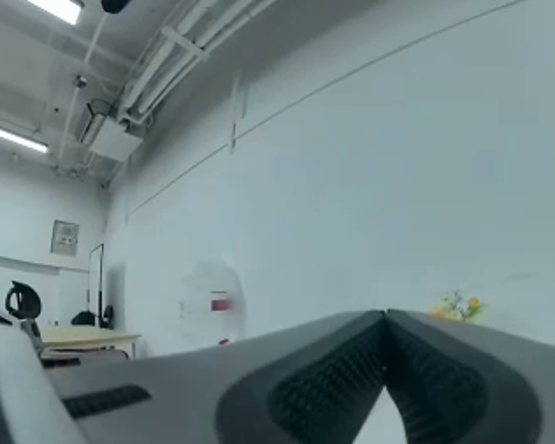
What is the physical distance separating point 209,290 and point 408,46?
1387 millimetres

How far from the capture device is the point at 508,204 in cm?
54.2

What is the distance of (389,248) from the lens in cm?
82.5

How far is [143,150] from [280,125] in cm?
252.9

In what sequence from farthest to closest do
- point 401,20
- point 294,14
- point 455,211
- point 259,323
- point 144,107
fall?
point 144,107 → point 294,14 → point 259,323 → point 401,20 → point 455,211

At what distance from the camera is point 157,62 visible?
1.71m

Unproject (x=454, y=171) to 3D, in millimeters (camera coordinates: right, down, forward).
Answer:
(527, -149, 672)

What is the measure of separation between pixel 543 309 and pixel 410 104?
31.69 inches

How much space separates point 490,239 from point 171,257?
2.06m

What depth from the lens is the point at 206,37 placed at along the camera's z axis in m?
1.46

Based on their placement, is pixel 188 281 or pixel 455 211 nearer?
pixel 455 211

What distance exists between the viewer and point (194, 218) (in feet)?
6.14

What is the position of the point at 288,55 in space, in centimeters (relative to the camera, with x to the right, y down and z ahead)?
(0.6, -95.3, 140.2)

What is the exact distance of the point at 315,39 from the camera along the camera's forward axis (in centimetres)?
125.5

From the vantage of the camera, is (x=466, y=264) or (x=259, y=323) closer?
(x=466, y=264)

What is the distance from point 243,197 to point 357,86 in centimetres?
81.4

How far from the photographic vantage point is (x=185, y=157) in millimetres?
2164

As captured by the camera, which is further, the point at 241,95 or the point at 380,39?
the point at 241,95

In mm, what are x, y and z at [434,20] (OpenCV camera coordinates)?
(560, -815, 739)

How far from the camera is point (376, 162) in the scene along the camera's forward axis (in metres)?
0.89

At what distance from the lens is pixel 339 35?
44.11 inches

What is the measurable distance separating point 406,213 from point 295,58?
1.10 m

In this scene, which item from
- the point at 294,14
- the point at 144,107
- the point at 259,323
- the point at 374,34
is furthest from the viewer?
the point at 144,107
